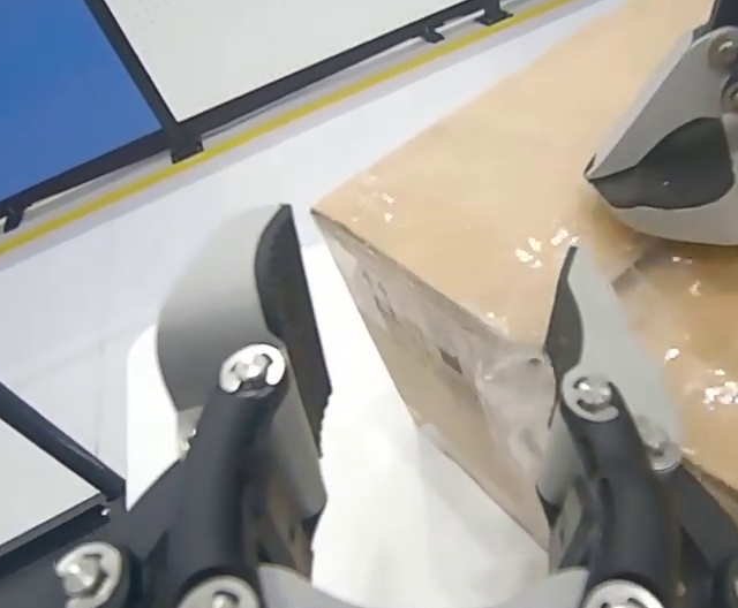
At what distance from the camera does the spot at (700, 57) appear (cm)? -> The camera is 12.3 centimeters from the spot at (700, 57).
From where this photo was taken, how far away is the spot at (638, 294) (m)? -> I'd estimate 0.148 meters.
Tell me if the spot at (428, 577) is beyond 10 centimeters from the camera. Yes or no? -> Yes.
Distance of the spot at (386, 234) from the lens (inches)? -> I'd say 7.1 inches.
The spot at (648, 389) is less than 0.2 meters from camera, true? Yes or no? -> Yes.
